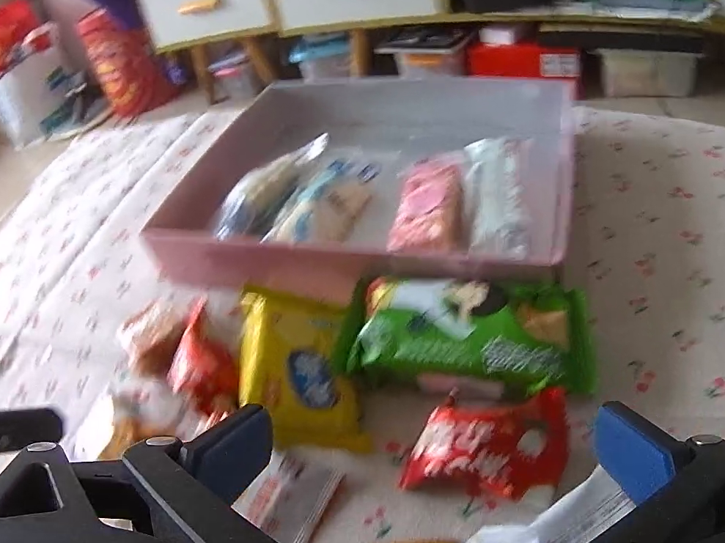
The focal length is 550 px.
Relative position in the image: is the yellow pack located at x=284, y=362 right or left of the pink box located at x=402, y=121?
Answer: left
Which horizontal direction does the pink box located at x=402, y=121 take toward the green pack located at x=520, y=335 in this image, right or left?
Answer: right
If the pink box located at x=402, y=121 were slid to the green pack located at x=520, y=335, which way would it move in the image, down or up?
Answer: down
For moving the pink box located at x=402, y=121 to the yellow pack located at x=284, y=362, state the direction in the image: up or down.
Answer: down
Does the green pack located at x=520, y=335 lie farther from the camera than the pink box located at x=402, y=121, or closer to it?
Answer: closer
Tell me whether the pink box located at x=402, y=121 has to head closer to the camera or farther from the camera to reach the yellow pack located at x=284, y=362.
Answer: closer
